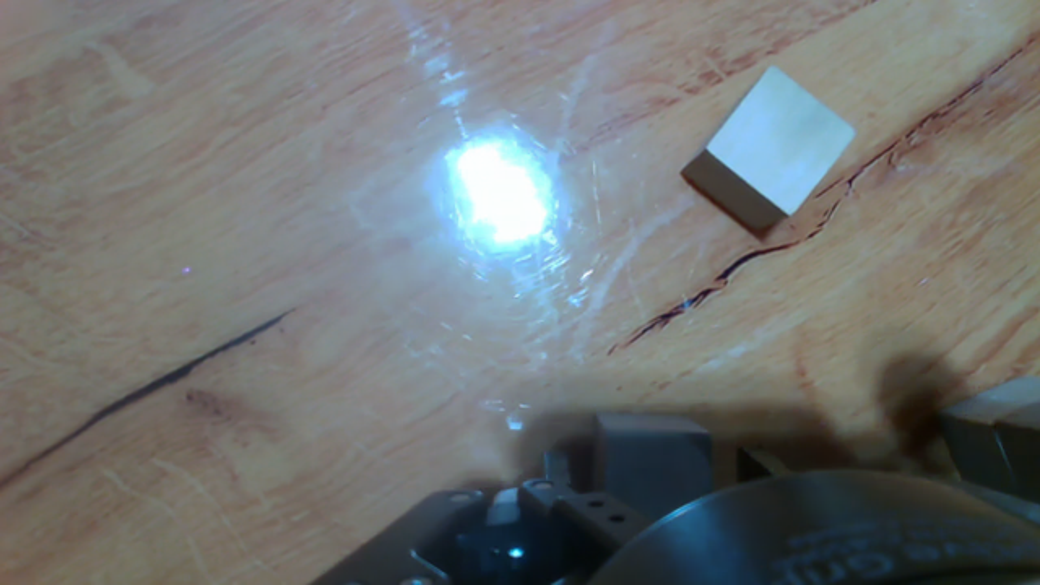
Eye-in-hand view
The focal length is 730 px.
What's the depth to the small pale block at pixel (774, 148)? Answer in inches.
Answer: 7.9 inches, roughly.
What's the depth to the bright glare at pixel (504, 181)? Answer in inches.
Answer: 9.0 inches, roughly.
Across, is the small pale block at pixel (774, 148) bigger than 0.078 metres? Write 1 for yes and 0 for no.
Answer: 0
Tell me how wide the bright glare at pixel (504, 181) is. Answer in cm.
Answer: That'd be about 2.8 centimetres.
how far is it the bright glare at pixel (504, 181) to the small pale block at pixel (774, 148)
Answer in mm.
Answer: Around 80 millimetres, point to point.
